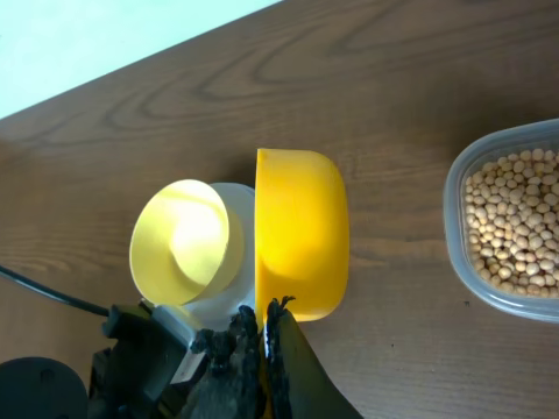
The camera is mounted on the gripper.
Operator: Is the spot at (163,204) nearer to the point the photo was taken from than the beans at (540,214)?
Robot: no
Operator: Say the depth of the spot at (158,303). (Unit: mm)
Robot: approx. 331 millimetres
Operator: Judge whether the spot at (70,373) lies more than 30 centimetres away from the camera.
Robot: no
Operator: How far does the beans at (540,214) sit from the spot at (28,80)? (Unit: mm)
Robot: approx. 809 millimetres
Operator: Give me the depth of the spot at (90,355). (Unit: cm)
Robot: approx. 46.1 centimetres
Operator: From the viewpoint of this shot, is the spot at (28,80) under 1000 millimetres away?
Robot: yes
